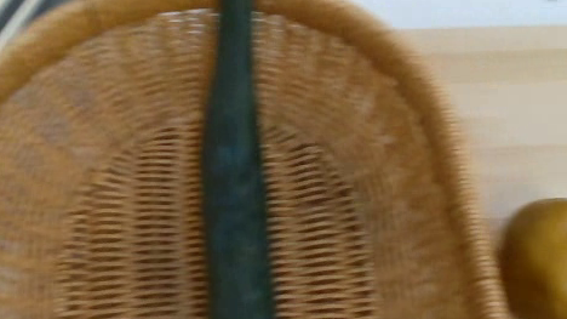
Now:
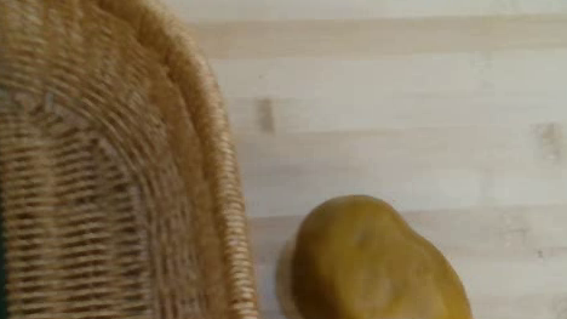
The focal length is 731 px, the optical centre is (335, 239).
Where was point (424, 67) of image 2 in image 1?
out of view
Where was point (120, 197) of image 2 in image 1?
[343, 200]
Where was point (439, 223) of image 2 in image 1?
out of view
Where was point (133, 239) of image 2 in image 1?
[357, 235]
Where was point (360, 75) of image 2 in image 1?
[538, 99]
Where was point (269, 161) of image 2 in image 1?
hidden
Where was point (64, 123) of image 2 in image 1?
[294, 139]
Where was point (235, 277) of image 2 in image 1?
[479, 259]
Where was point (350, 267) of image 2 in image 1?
[562, 257]
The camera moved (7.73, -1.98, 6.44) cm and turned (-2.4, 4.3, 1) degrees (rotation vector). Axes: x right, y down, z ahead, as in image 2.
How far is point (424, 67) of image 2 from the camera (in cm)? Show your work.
In image 1: out of view, so can't triangulate
Depth ≈ 40.5 cm
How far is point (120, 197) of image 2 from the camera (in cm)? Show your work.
In image 1: (343, 200)
Lens distortion: small
Without the rotation = (343, 200) rotated by (2.4, -4.3, -1) degrees = (287, 169)
Parallax in x = 287 − 120 = 167 px
Pixels from centre = 287 − 335 = -48 px
Depth = (focal length × move right − pixels from centre × move ahead) ÷ parallax = (731 × 7.73 − (-48) × 6.44) ÷ 167 = (5650.63 − (-309.12)) ÷ 167 = 5959.75 ÷ 167 = 35.7 cm
